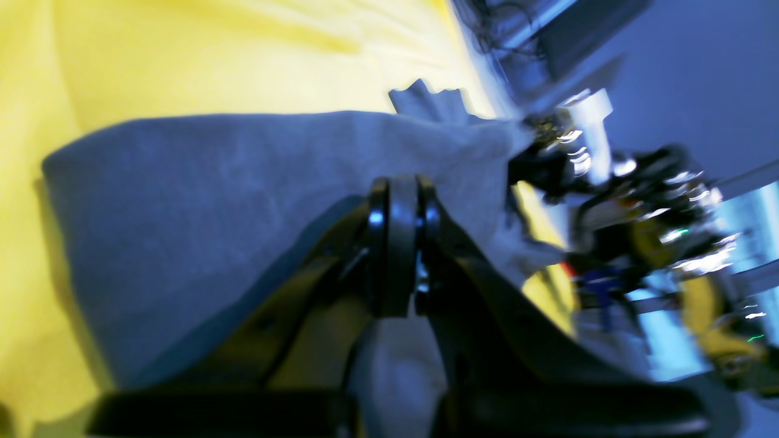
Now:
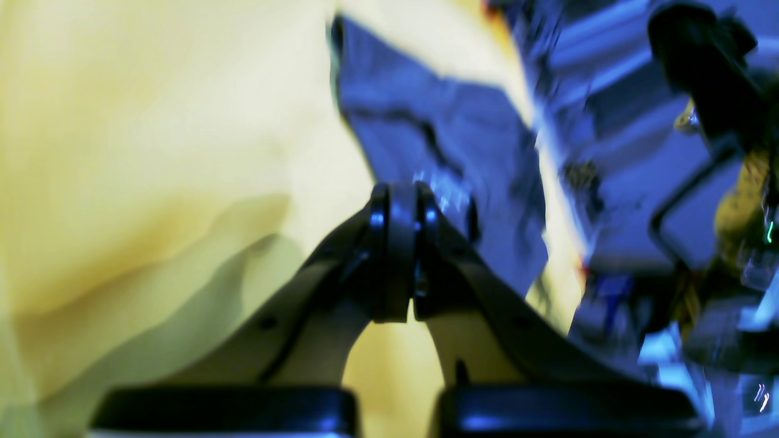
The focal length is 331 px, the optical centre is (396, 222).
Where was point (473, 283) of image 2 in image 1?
on the gripper
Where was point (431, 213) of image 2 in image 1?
on the gripper
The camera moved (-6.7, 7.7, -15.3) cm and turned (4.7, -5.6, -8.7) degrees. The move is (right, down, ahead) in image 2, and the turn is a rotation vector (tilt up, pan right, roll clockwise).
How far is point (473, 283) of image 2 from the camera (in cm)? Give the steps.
Same point in image 1: it moves with the camera, so can't triangulate
Estimated depth: about 7.4 cm
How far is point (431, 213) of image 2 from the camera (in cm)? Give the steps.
Same point in image 1: it moves with the camera, so can't triangulate
Estimated depth: about 10.1 cm
